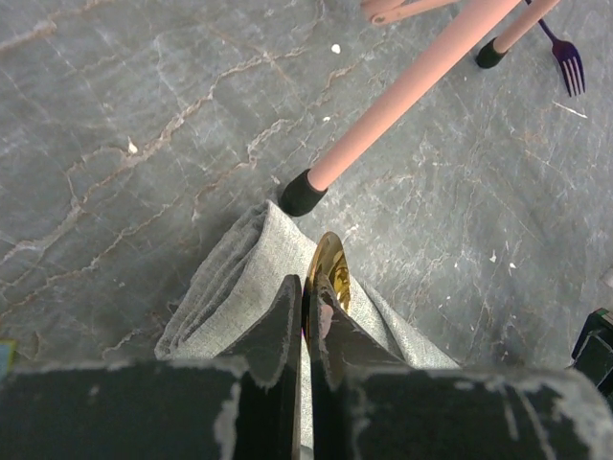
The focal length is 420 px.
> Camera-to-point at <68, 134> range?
It's 193 millimetres away.
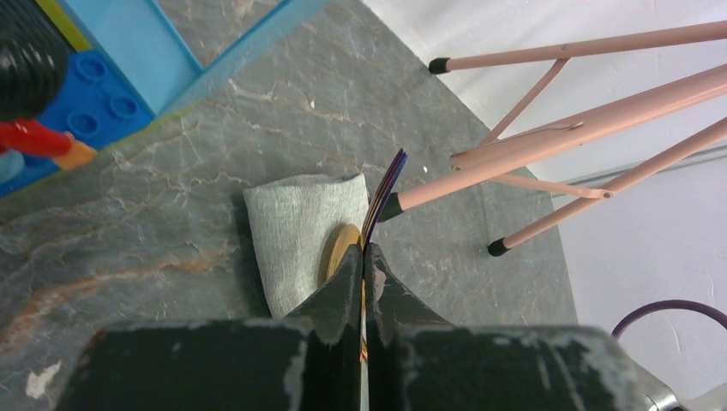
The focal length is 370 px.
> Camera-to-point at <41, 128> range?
It's 89 millimetres away.
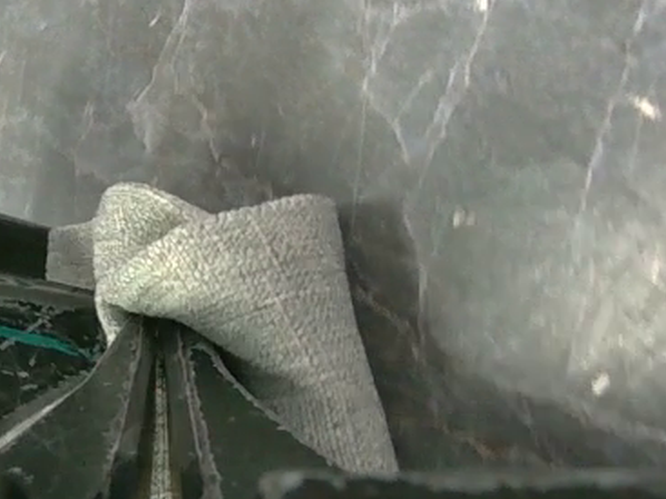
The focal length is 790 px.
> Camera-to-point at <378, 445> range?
It's 127 millimetres away.
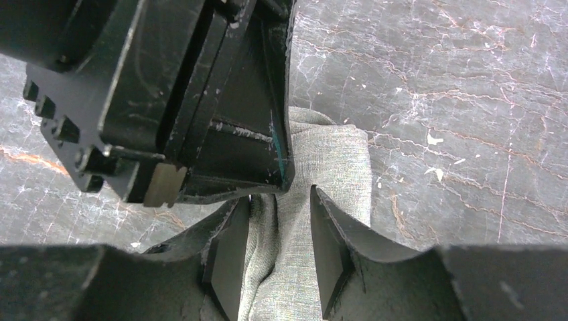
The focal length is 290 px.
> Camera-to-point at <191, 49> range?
It's 60 millimetres away.
